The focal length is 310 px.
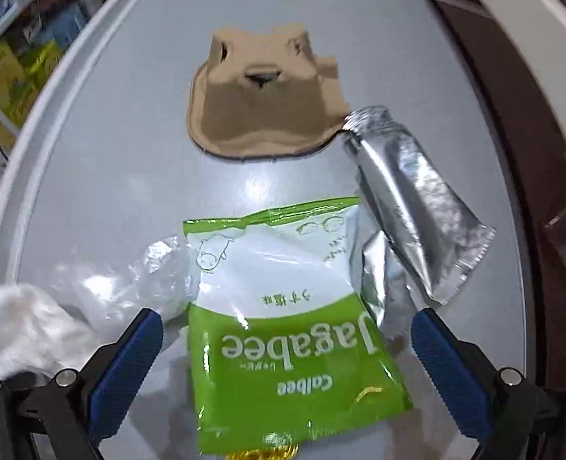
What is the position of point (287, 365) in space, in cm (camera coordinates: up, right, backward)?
(-5.8, 0.2, -12.1)

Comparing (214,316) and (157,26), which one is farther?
(157,26)

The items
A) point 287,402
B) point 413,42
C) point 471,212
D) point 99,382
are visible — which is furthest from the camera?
point 413,42

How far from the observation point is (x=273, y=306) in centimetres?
13.0

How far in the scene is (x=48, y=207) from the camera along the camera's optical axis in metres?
0.170

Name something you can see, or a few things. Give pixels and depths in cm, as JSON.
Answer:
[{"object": "silver foil pouch", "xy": [418, 203], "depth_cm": 15.2}, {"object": "green Jagabee snack bag", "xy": [289, 318], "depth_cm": 12.7}, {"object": "brown cardboard cup tray", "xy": [264, 114], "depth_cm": 16.9}]

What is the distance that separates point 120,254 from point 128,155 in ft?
0.223

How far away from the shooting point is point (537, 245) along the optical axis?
0.494ft

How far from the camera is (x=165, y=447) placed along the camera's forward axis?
0.408 ft

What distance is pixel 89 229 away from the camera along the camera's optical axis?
16.5 cm

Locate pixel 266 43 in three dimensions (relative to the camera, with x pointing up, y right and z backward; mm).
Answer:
(111, -11, -158)

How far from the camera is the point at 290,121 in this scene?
173 mm

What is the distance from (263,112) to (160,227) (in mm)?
89

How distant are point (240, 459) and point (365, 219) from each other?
5.59 inches

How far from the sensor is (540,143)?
0.132 m

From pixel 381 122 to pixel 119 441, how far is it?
0.244 metres

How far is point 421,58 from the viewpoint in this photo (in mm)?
219

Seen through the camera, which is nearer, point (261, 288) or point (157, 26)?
point (261, 288)
